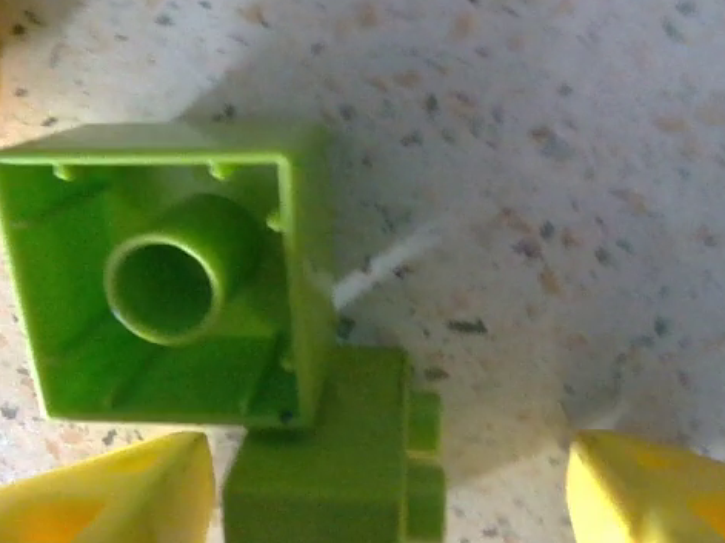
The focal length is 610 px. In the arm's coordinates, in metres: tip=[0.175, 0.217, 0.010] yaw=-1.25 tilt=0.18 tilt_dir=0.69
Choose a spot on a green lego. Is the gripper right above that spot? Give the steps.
Green lego: pixel (165, 340)
Going straight down, the gripper lands at: (391, 450)
Gap right in the picture ≈ -0.025 m
Gap up in the picture ≈ 0.028 m
Picture right, in the arm's axes = (cos(yaw), sin(yaw)) = (cos(-1.25), sin(-1.25)) = (0.315, -0.949)
Picture up, in the arm's axes = (-sin(yaw), cos(yaw)) = (0.949, 0.315)
Move = gap right * picture right + gap up * picture up = -0.025 * (0.315, -0.949) + 0.028 * (0.949, 0.315) = (0.019, 0.033) m
Goal = tip + move = (0.175, 0.217) + (0.019, 0.033) = (0.194, 0.250) m
Distance to move = sqrt(0.019^2 + 0.033^2) = 0.038 m
Lined up (within 0.02 m)? 0.038 >= 0.02, so no
